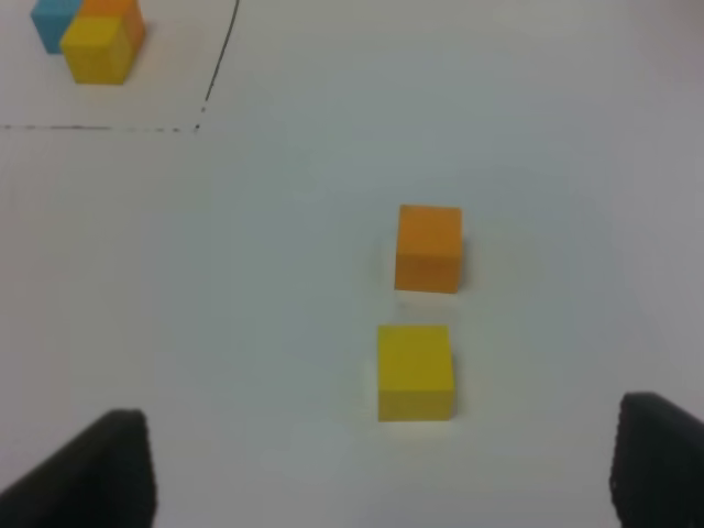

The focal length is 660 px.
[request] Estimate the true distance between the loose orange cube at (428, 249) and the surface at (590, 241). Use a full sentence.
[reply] The loose orange cube at (428, 249) and the surface at (590, 241) are 12.0 centimetres apart.
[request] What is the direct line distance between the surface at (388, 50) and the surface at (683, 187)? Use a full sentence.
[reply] A straight line from the surface at (388, 50) to the surface at (683, 187) would be 27.2 centimetres long.
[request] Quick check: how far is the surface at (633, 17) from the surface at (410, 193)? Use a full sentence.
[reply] The actual distance between the surface at (633, 17) and the surface at (410, 193) is close to 29.6 centimetres.
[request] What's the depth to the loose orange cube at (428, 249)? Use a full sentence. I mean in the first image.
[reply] The photo places the loose orange cube at (428, 249) at a depth of 40.2 centimetres.
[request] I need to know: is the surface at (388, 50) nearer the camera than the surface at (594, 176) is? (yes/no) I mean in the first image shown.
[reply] No
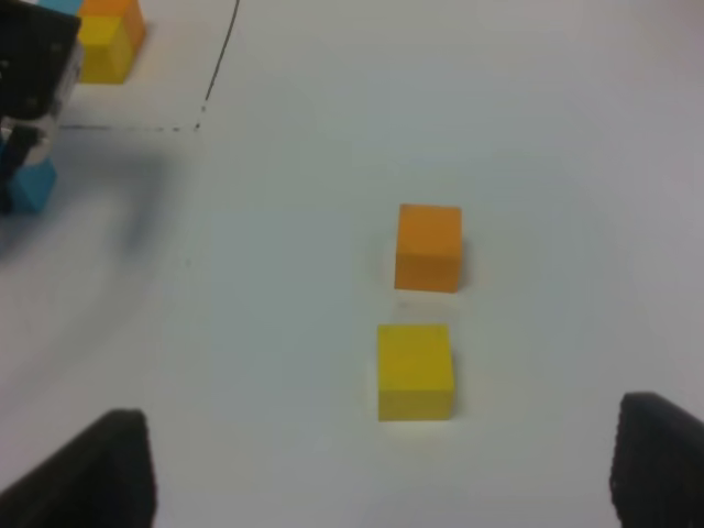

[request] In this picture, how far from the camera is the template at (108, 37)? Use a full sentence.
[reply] The template at (108, 37) sits 55.2 centimetres from the camera.
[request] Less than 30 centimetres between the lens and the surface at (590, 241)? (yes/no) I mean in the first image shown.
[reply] No
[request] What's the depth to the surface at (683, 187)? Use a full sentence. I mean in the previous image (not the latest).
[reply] The surface at (683, 187) appears at a camera distance of 46.8 centimetres.
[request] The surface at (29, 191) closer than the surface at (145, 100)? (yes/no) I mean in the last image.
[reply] Yes
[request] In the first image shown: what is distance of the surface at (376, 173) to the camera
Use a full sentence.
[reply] The depth of the surface at (376, 173) is 49.6 centimetres.
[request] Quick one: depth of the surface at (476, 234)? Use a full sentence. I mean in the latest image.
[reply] Seen from the camera, the surface at (476, 234) lies at a depth of 45.3 centimetres.
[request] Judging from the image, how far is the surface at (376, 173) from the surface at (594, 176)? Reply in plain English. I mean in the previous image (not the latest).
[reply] Straight-line distance, the surface at (376, 173) to the surface at (594, 176): 15.7 centimetres.
